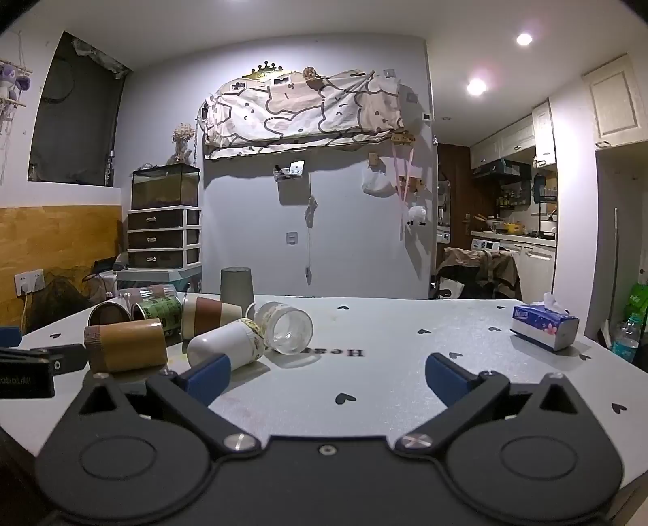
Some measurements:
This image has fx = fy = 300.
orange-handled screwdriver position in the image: Not in the image.
